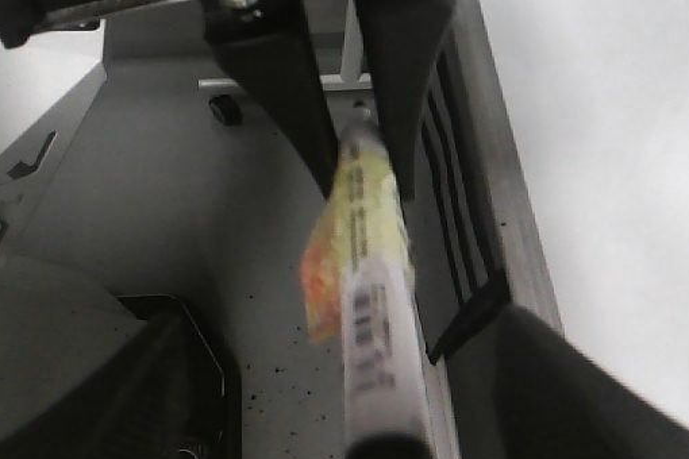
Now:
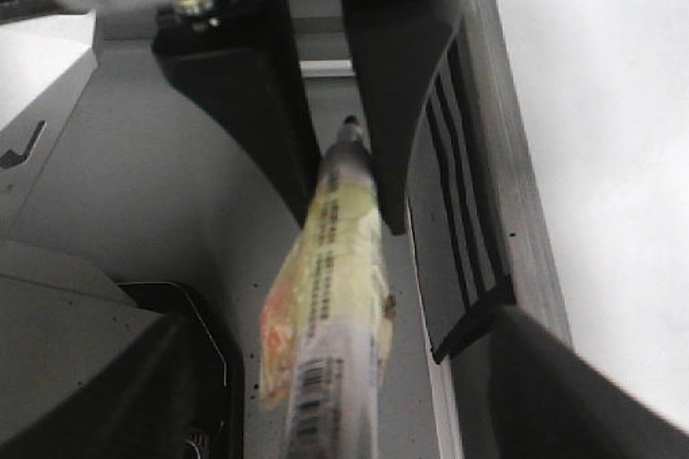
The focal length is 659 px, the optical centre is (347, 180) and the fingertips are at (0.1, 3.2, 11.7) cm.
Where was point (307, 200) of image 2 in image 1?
[332, 170]
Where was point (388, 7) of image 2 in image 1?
out of view
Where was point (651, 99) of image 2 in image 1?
[625, 94]
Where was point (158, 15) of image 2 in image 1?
[204, 12]
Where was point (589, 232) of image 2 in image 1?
[573, 219]
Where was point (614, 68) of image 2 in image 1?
[590, 66]
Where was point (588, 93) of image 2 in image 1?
[567, 90]
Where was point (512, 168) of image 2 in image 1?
[501, 160]
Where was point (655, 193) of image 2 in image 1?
[631, 179]
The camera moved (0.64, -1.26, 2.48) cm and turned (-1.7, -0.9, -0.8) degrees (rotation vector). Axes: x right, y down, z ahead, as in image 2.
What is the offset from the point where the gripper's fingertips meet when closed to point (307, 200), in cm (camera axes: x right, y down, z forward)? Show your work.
In image 1: (332, 170)
Lens distortion: small
Corrected for the turn = (332, 170) rotated by (1.7, 0.9, 0.8) degrees = (343, 150)
Shift in y = 150 - 200 = -50 px
Pixels from centre = 150 - 180 = -30 px
Depth = (focal length * move down - pixels from centre * move ahead) / shift = (659 * (-1.26) - (-30) * 2.48) / (-50) = (-830.34 - (-74.4)) / (-50) = -755.94 / (-50) = 15.1 cm
Right of the camera = (x - centre x) * depth / focal length = (307 - 347) * 15.1 / 659 = -0.9 cm
Down from the camera = (y - centre y) * depth / focal length = (200 - 180) * 15.1 / 659 = 0.5 cm
From the fingertips = (right, down, depth) - fingertips = (-0.9, 0.5, 15.1) - (0.1, 3.2, 11.7) = (-1.0, -2.7, 3.4) cm
If I closed now, would that point be between the fingertips? no
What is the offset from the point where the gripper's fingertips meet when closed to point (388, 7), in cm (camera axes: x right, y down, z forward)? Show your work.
In image 1: out of view, so can't triangulate
Depth: about 11.8 cm
Right of the camera = (x - centre x) * depth / focal length = (388 - 347) * 11.8 / 659 = 0.7 cm
Down from the camera = (y - centre y) * depth / focal length = (7 - 180) * 11.8 / 659 = -3.1 cm
From the fingertips = (right, down, depth) - fingertips = (0.7, -3.1, 11.8) - (0.1, 3.2, 11.7) = (0.6, -6.3, 0.1) cm
If I closed now, would that point be between the fingertips? no
